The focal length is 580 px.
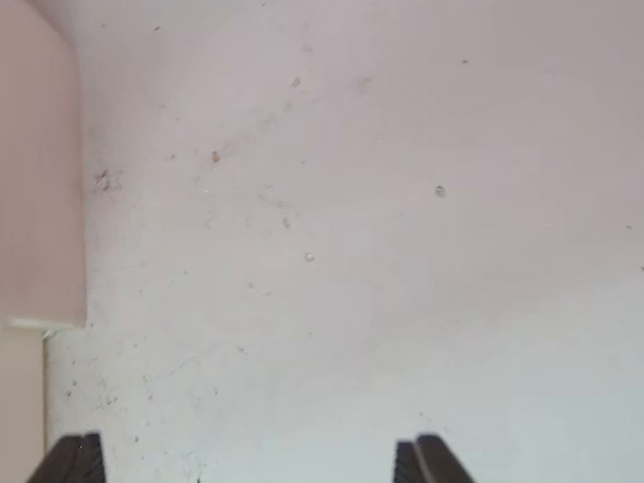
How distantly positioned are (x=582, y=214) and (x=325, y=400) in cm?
15.8

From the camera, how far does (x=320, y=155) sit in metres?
0.332

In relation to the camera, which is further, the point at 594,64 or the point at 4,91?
the point at 594,64

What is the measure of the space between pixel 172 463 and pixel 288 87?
0.658 feet

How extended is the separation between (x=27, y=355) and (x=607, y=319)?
29.1 centimetres

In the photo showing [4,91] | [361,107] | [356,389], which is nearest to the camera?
[4,91]

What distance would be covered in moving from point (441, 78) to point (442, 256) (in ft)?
0.309

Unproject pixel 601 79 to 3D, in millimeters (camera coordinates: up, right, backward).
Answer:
(84, 150, -325)

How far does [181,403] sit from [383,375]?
10.6cm

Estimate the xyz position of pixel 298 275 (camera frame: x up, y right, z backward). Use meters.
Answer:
(-0.015, -0.015, -0.323)

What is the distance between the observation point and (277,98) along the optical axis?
0.339 meters

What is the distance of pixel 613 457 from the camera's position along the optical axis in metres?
0.299

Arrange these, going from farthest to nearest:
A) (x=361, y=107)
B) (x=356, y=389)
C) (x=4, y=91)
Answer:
(x=361, y=107)
(x=356, y=389)
(x=4, y=91)

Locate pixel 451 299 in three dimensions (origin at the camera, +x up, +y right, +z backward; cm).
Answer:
(-2.5, 6.4, -31.5)

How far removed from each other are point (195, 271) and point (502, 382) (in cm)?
16.5

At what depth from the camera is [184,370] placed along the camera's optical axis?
1.051ft

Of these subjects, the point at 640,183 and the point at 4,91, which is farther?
the point at 640,183

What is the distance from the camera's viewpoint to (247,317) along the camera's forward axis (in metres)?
0.321

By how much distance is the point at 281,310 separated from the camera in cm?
32.1

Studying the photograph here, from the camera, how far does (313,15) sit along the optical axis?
1.133 feet

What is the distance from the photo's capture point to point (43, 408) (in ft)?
1.062

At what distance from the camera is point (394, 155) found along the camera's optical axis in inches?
12.91

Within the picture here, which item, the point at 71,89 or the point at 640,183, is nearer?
the point at 640,183
